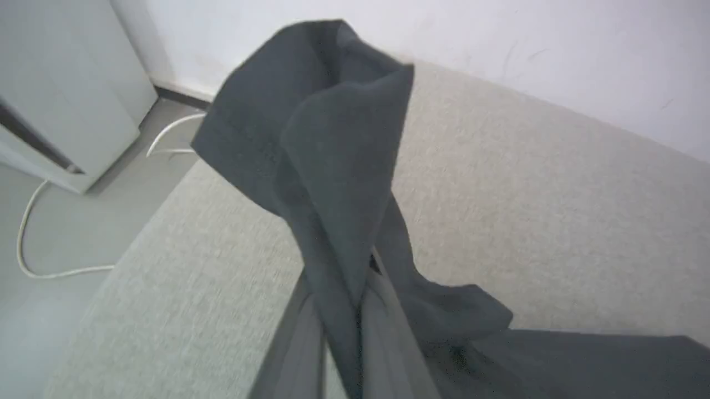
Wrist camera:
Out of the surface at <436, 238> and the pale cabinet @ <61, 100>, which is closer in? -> The closer one is the surface at <436, 238>.
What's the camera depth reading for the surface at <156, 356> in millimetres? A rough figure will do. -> It's about 157 mm away.
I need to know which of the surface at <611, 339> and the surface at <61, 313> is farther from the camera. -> The surface at <61, 313>.
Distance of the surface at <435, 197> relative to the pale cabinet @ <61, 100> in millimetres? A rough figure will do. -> About 679 mm apart.
